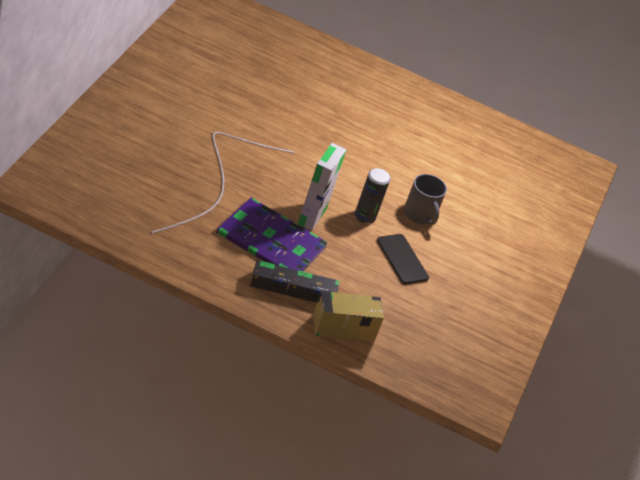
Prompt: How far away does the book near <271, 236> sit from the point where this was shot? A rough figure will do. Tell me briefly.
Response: It's roughly 3.2 meters from the lens.

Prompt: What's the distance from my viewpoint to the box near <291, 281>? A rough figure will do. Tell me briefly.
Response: It's 3.1 meters away.

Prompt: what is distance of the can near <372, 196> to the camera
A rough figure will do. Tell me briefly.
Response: 3.3 meters or so.

